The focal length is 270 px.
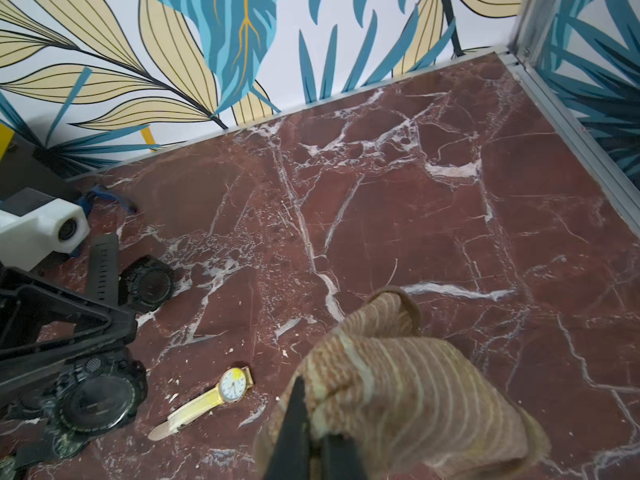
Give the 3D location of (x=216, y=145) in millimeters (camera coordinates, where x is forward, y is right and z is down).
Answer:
(479, -187, -159)

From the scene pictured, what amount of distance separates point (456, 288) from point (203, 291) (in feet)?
0.998

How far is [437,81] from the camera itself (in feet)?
1.397

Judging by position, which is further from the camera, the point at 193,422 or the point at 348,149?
the point at 348,149

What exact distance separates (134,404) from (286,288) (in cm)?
18.1

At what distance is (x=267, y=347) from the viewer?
30.1 centimetres

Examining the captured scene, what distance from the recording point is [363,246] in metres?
0.330

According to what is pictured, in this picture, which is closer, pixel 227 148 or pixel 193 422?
pixel 193 422

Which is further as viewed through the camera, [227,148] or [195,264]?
[227,148]

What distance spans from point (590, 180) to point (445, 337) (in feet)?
0.768

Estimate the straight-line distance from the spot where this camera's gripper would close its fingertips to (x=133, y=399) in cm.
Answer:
14.8

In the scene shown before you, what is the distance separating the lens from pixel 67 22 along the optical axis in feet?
1.193

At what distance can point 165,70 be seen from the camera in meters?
0.429

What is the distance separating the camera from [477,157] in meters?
0.350

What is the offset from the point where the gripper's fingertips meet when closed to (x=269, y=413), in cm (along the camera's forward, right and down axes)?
(17.6, -4.9, 11.3)

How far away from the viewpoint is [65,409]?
15.6cm

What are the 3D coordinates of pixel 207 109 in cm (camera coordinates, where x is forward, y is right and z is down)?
(49.0, -20.9, -22.6)

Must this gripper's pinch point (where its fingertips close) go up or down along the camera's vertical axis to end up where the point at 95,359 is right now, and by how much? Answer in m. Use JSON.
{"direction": "down", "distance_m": 0.020}

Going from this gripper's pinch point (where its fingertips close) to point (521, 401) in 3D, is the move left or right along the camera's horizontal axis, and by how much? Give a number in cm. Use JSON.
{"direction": "right", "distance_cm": 17.3}

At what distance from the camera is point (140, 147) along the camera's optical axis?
53.5 centimetres

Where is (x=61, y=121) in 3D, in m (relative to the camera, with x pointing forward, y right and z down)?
(0.474, -0.473, -0.202)

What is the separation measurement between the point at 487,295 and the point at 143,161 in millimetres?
591

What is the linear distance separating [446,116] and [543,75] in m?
0.201

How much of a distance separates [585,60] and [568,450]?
43.4cm

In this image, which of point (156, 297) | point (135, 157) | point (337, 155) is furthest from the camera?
point (135, 157)

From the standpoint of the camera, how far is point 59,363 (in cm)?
15.8

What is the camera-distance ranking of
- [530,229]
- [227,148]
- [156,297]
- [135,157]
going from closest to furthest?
[530,229]
[156,297]
[227,148]
[135,157]
